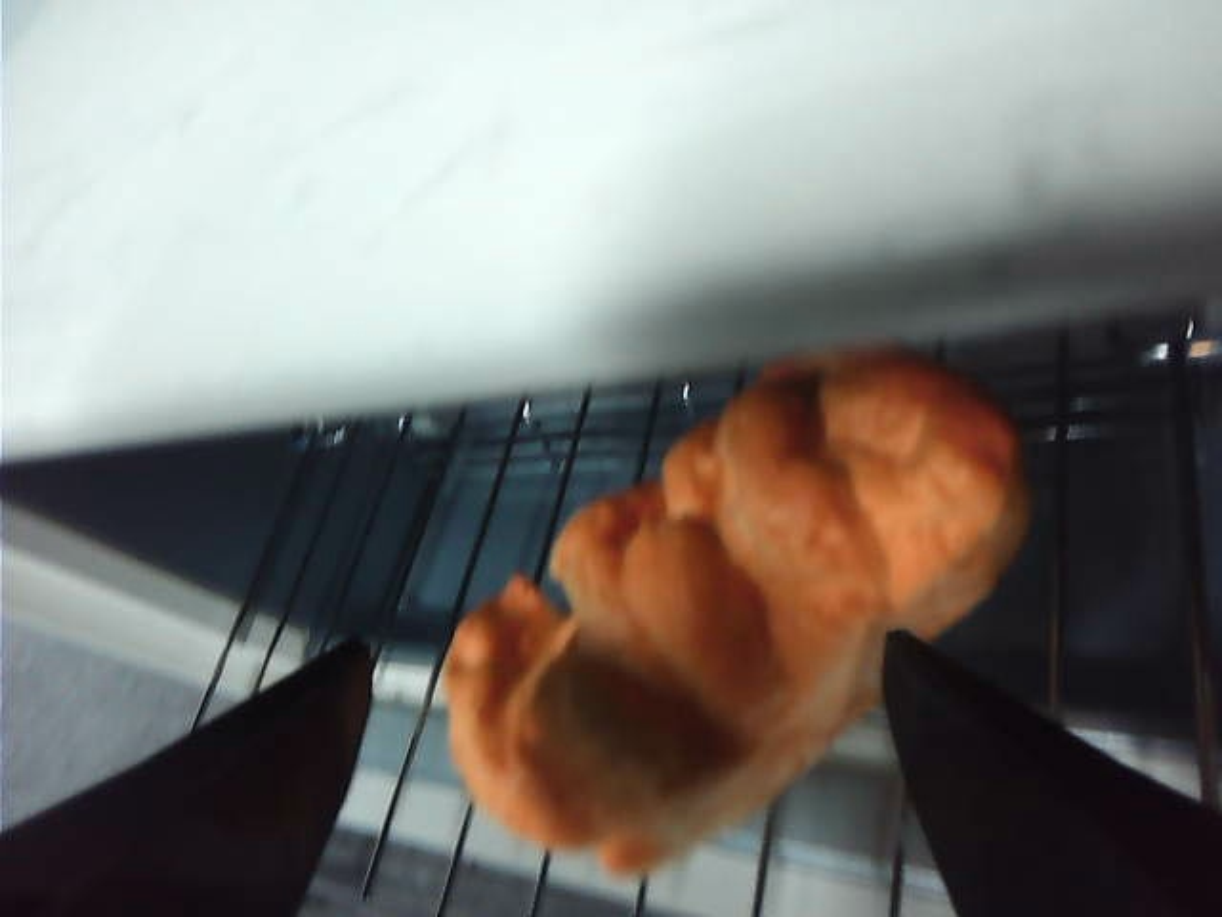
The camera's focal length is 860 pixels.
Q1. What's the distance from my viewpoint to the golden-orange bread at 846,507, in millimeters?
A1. 124 millimeters

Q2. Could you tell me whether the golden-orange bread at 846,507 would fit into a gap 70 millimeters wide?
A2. yep

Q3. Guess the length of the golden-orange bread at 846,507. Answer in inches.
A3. 3.8 inches

